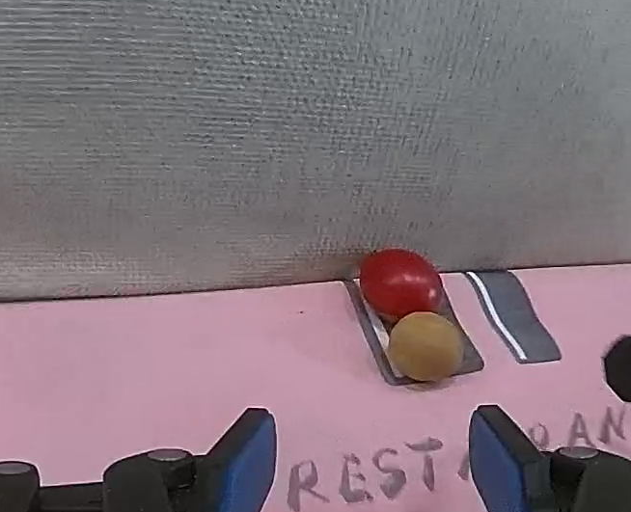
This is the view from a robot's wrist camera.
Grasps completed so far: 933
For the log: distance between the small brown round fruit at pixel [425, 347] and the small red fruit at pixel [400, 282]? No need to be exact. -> Approx. 3cm.
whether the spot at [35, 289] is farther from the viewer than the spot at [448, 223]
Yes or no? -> No.
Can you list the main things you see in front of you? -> Two small rounded objects, dark grey patches, handwritten letters, a silvery backdrop, gripper fingers
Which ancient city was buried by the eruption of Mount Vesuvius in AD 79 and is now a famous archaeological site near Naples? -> Pompeii was buried by the eruption of Mount Vesuvius in AD 79.
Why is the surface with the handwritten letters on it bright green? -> It isn't green; the surface with the handwritten letters is pink.
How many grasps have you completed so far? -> 933 grasps
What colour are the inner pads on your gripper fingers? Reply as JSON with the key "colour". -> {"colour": "blue"}
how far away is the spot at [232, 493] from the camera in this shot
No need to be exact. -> Approx. 11cm.
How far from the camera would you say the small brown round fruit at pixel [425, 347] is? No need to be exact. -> Approx. 27cm.
